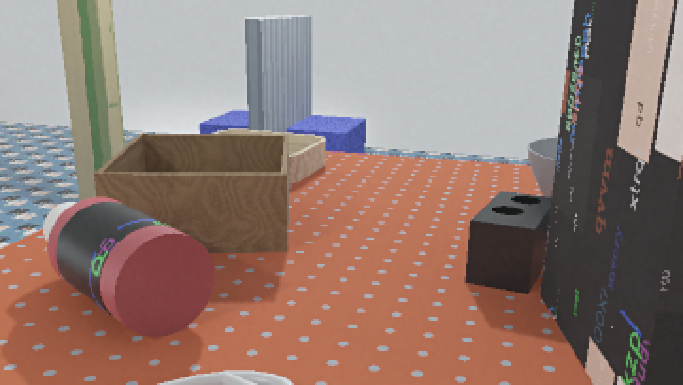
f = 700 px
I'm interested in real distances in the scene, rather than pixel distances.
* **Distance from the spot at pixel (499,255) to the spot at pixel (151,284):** 188mm
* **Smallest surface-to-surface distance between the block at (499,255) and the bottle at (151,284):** 144mm
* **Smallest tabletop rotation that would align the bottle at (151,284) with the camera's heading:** 41 degrees
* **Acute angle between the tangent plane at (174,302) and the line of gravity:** 0 degrees
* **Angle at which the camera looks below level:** 15 degrees
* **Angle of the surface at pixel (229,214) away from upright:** 0 degrees
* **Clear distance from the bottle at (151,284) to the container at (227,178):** 14mm
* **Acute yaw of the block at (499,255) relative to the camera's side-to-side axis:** 64 degrees
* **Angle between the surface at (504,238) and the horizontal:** 90 degrees
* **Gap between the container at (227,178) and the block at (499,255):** 117mm
